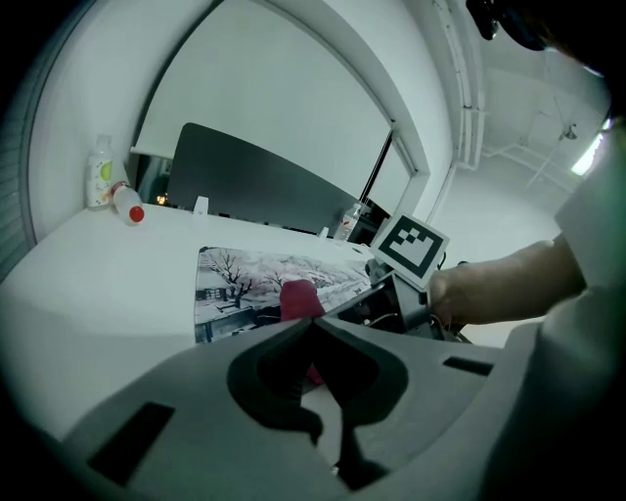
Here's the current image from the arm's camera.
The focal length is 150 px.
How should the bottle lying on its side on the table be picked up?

Grip it gently around its body so it doesn't roll away or get crushed.

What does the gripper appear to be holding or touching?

It appears to have a dark pinkish-red object at its fingertips.

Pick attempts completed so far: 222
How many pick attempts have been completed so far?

So far, 222 pick attempts have been completed.

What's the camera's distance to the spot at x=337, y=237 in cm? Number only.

73.8

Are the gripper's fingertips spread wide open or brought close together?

The fingertips are close together, so the gripper is closed or nearly closed.

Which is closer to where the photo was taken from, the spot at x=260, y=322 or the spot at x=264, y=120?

spot at x=260, y=322

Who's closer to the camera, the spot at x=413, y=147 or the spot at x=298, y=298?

spot at x=298, y=298

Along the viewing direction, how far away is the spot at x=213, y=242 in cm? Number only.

30.1

